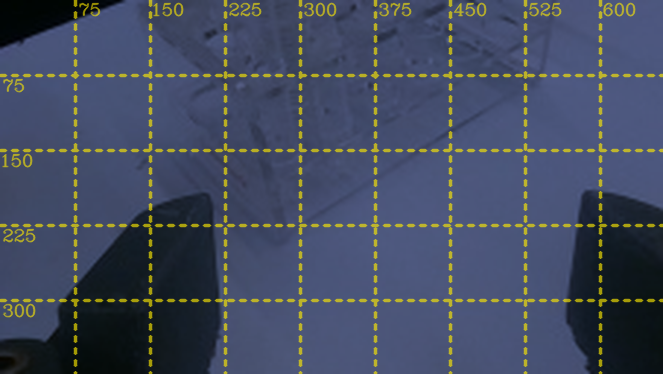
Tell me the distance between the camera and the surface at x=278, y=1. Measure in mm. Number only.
225
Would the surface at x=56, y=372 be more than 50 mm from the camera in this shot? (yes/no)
Yes
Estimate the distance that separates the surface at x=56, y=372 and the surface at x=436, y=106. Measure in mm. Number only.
248
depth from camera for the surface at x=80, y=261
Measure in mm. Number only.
257
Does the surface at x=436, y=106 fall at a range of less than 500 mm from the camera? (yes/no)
Yes
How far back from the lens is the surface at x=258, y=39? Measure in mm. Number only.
229
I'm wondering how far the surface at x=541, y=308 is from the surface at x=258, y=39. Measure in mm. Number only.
137
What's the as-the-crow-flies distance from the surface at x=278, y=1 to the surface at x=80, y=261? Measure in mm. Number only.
129
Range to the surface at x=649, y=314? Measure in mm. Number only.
82
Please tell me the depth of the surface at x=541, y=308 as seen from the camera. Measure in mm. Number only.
217
